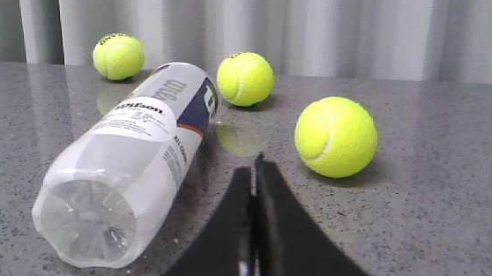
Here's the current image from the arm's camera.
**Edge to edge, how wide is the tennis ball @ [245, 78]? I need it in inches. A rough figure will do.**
3 inches

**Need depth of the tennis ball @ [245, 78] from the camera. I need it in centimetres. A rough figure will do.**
49 centimetres

